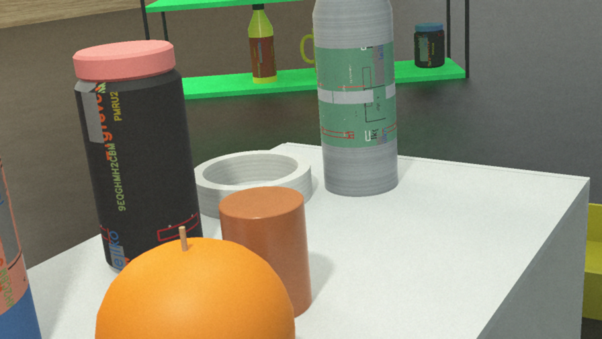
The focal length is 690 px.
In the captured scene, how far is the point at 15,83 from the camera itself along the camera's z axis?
6.992ft

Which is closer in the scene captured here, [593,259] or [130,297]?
[130,297]

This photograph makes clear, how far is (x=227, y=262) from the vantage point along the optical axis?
10.92 inches

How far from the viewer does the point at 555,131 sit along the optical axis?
1.231 metres

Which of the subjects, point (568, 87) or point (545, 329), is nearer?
point (545, 329)

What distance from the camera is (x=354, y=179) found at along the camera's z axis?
20.98 inches

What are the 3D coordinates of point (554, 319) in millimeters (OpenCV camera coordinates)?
(213, 126, 583)

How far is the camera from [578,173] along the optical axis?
1.027 m

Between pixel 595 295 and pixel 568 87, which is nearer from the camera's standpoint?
pixel 595 295

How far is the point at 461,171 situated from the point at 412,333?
9.79 inches

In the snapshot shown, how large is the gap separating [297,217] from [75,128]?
1272mm

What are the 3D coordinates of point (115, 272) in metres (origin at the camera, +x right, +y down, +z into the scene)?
(-0.119, 0.066, 0.446)

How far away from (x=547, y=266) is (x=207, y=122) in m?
1.012

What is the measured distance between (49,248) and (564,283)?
0.650 metres

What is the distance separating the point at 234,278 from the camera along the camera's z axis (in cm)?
27.1

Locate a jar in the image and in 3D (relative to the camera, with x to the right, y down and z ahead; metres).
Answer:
(136,146), at (-0.096, -0.013, 0.405)

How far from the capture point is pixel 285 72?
1890 millimetres

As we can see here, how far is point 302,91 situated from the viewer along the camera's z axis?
1.705 meters
